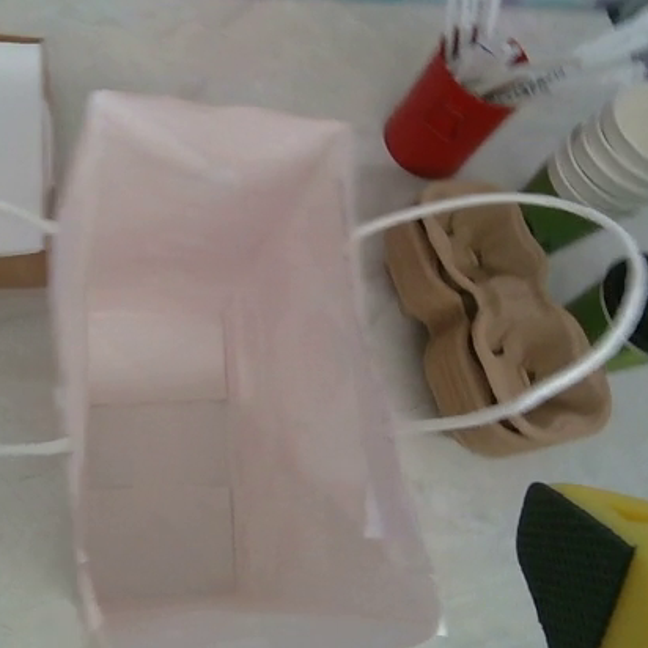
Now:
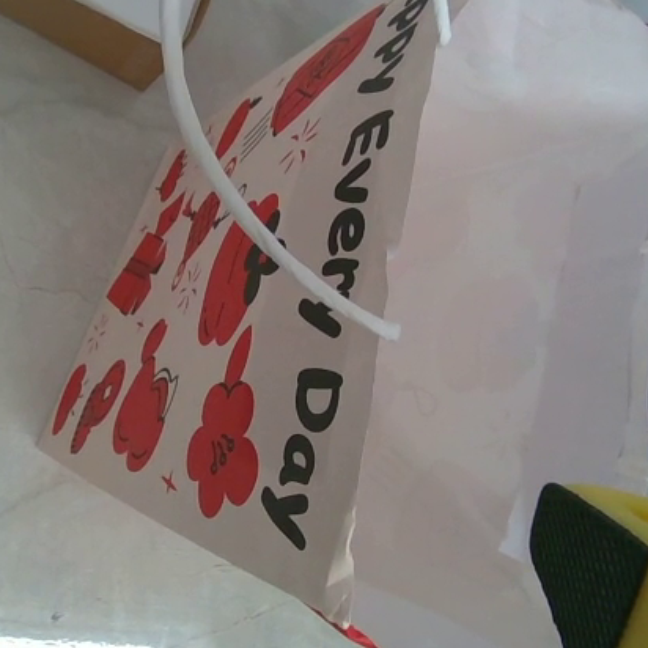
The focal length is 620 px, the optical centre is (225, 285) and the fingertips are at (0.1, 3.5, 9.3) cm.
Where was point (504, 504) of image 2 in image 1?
[361, 494]
